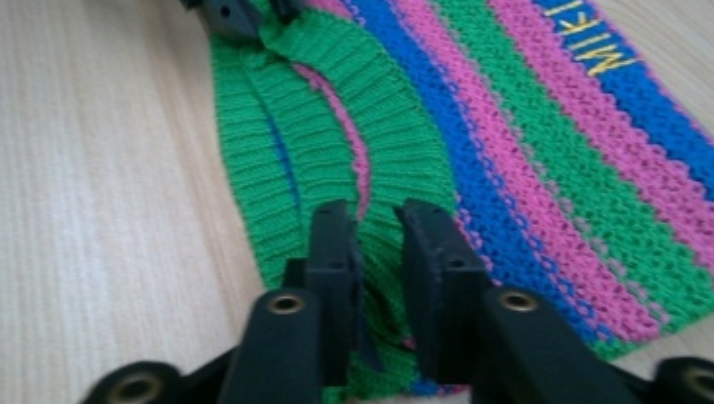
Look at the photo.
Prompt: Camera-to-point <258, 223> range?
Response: 10.7 centimeters.

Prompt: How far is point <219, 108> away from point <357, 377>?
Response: 9.8 centimeters.

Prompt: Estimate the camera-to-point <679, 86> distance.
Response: 17.7 centimeters.

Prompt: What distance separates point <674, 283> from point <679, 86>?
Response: 11.4 centimeters.

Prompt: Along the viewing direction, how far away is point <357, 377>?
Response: 8.9 centimeters.

